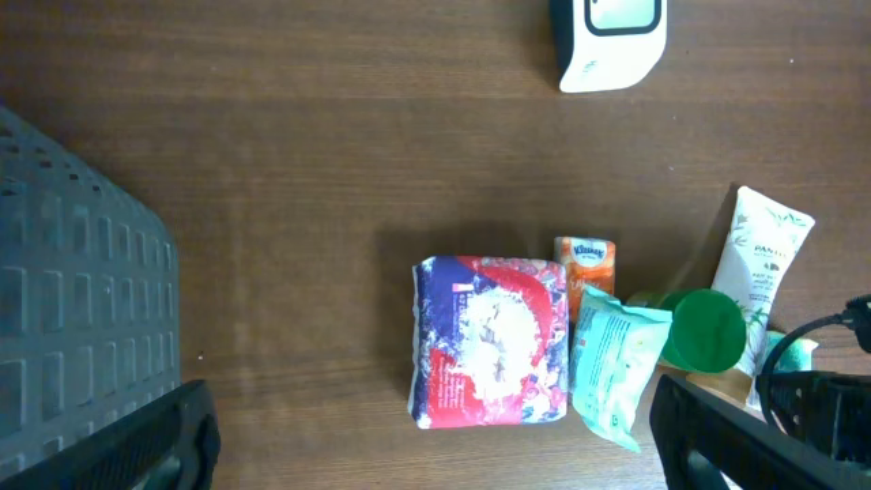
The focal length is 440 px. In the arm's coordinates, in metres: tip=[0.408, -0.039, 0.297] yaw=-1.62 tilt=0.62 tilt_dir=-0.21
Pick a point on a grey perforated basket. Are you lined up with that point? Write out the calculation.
Grey perforated basket: at (89, 259)
Where the gripper would land if lowered vertically: (396, 335)
Offset right in the picture ≈ -0.177 m
Offset up in the picture ≈ 0.047 m
Picture right, in the arm's axes = (cos(yaw), sin(yaw)) = (cos(-1.62), sin(-1.62)) = (-0.049, -0.999)
Picture up, in the arm's axes = (-sin(yaw), cos(yaw)) = (0.999, -0.049)
Move = offset right × picture right + offset up × picture up = -0.177 × (-0.049, -0.999) + 0.047 × (0.999, -0.049) = (0.056, 0.175) m
Goal = tip + move = (0.408, -0.039) + (0.056, 0.175) = (0.464, 0.136) m
Length of the move = √(0.056² + 0.175²) = 0.184 m
Lined up (within 0.02 m)? 0.184 ≥ 0.02, so no
